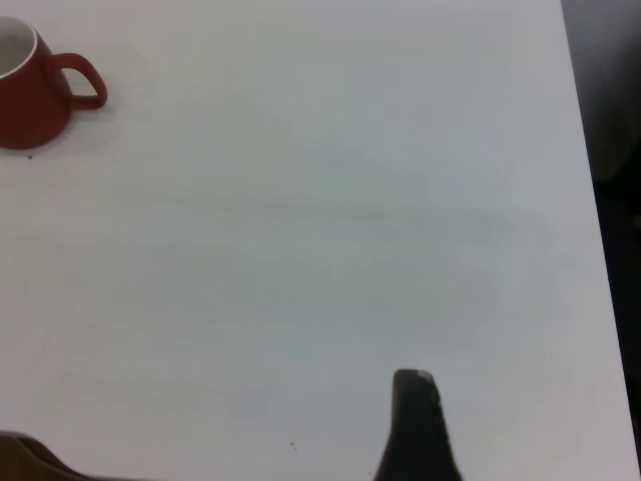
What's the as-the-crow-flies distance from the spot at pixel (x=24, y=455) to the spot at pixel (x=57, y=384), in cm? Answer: ~5 centimeters
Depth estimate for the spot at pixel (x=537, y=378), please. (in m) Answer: ~0.48 meters
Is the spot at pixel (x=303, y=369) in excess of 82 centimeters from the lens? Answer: no
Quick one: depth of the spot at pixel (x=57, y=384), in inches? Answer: ~18 inches
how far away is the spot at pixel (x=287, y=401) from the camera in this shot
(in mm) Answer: ~465 millimeters
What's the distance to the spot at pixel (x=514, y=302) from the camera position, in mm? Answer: ~506 millimeters
